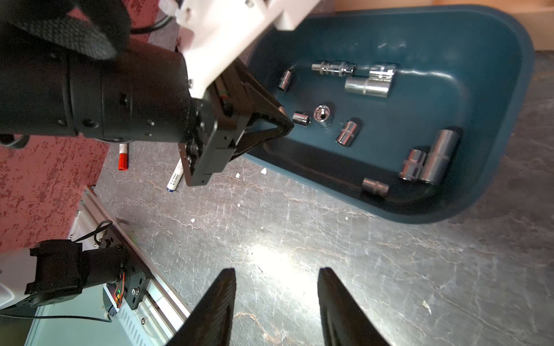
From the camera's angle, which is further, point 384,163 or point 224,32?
point 384,163

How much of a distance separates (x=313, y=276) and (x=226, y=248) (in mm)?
135

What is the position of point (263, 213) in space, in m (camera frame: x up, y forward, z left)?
(-0.058, 0.277, 0.013)

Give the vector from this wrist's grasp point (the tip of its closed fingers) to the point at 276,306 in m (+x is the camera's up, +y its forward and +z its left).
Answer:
(-0.109, 0.149, -0.004)

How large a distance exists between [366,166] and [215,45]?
7.42 inches

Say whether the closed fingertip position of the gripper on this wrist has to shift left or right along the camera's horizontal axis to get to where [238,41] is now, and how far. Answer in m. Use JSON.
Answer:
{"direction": "left", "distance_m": 0.019}

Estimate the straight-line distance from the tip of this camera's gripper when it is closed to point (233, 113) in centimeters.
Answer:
9.0

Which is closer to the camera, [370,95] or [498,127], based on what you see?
[498,127]

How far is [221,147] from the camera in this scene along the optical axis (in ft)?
0.41

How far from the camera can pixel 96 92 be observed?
0.10 m

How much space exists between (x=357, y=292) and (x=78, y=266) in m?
0.45

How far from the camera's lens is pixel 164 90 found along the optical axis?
0.381ft

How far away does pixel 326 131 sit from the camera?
252 mm

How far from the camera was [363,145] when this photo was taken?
0.743ft

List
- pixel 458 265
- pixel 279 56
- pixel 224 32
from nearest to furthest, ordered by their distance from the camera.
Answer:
1. pixel 224 32
2. pixel 458 265
3. pixel 279 56

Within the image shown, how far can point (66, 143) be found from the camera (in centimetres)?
52.9

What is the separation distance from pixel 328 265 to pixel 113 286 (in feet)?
1.51

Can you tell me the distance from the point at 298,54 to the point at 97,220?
61.4 centimetres

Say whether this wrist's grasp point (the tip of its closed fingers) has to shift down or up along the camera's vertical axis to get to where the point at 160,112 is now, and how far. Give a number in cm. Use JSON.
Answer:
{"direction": "up", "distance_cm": 8.3}

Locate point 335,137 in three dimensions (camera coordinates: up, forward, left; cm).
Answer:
(3.8, 24.4, -7.8)

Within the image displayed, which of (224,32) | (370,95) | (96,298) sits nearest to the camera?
(224,32)

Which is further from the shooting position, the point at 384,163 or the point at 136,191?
the point at 136,191

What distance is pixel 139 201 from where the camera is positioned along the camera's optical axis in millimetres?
431

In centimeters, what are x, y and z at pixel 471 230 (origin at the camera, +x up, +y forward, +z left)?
(-5.0, 17.3, -17.7)

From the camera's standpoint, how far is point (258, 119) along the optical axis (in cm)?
16.1

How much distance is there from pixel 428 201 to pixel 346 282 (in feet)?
0.37

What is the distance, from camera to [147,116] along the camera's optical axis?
0.379 feet
